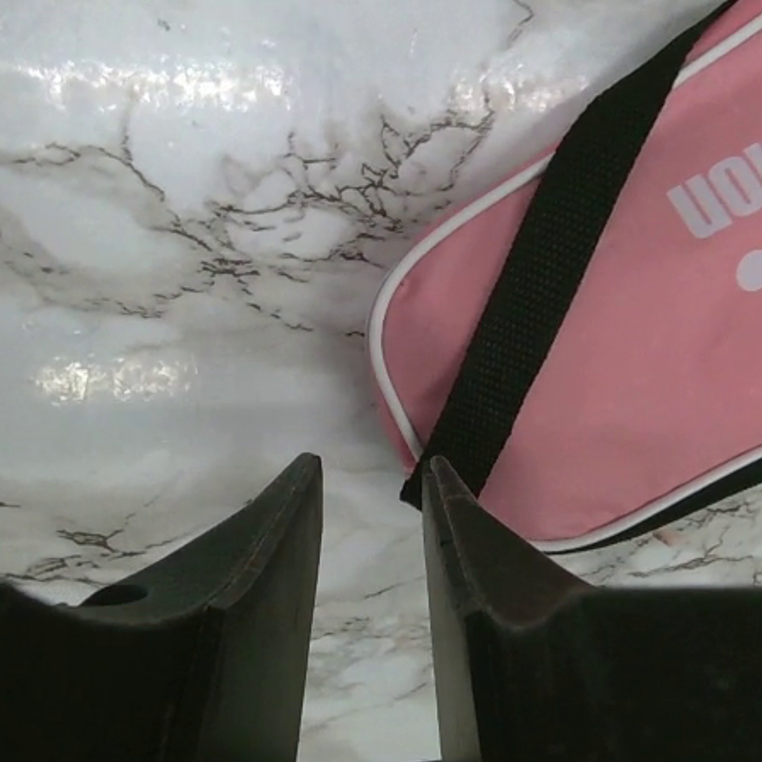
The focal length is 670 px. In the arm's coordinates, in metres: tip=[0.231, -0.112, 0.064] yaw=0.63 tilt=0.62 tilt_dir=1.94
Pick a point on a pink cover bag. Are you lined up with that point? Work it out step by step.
Pink cover bag: at (689, 307)
Spot straight below the gripper: (348, 399)
Offset right in the image ≈ 0.088 m
Offset up in the image ≈ 0.029 m
Image right, in the arm's axes = (cos(yaw), sin(yaw)) = (cos(0.63), sin(0.63)) = (0.808, 0.589)
Image up, in the arm's axes = (-sin(yaw), cos(yaw)) = (-0.589, 0.808)
Move = offset right × image right + offset up × image up = 0.088 × (0.808, 0.589) + 0.029 × (-0.589, 0.808) = (0.054, 0.075) m
Goal = tip + move = (0.231, -0.112) + (0.054, 0.075) = (0.285, -0.037) m
Length of the move = √(0.054² + 0.075²) = 0.092 m
Lined up (within 0.02 m)? 0.092 ≥ 0.02, so no
